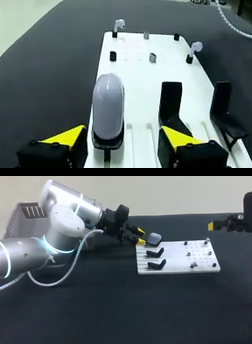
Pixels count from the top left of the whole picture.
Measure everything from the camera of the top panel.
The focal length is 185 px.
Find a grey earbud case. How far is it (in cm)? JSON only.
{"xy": [107, 108], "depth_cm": 12.8}
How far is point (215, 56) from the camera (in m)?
0.316
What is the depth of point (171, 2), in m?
0.664
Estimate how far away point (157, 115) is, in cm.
18.5
